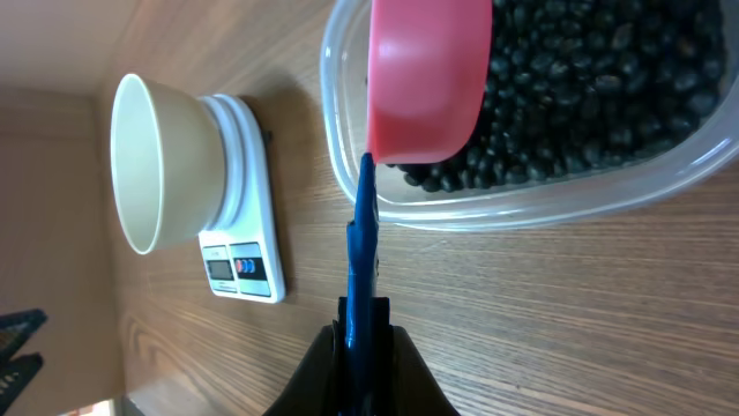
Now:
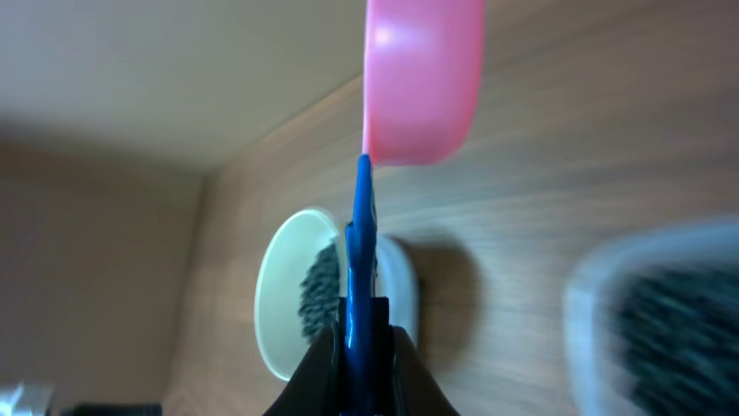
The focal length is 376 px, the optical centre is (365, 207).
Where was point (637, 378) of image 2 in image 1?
hidden
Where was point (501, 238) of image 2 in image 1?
[320, 60]
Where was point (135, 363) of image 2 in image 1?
[79, 300]
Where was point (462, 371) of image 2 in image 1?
[309, 206]
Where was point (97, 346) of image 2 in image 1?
[29, 292]
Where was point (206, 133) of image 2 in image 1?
[58, 41]
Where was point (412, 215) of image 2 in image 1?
[252, 66]
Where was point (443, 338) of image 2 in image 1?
[292, 181]
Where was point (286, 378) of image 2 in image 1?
[142, 252]
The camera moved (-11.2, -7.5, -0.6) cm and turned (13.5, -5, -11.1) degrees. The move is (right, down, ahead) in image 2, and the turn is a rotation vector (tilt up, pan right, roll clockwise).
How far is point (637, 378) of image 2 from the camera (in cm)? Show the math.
In image 1: hidden, so can't triangulate
Estimated depth ≈ 20.0 cm
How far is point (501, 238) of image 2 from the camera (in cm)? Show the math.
In image 1: (320, 60)
Lens distortion: small
Without the rotation = (320, 60) rotated by (-13.5, 5, 11.1) degrees = (374, 153)
Shift in x = 374 − 501 = -127 px
Pixels from centre = 374 − 365 = 9 px
Depth = (focal length × move right − pixels from centre × move ahead) ÷ shift = (376 × (-11.2) − 9 × (-0.6)) ÷ (-127) = (-4211.2 − (-5.4)) ÷ (-127) = -4205.8 ÷ (-127) = 33.1 cm
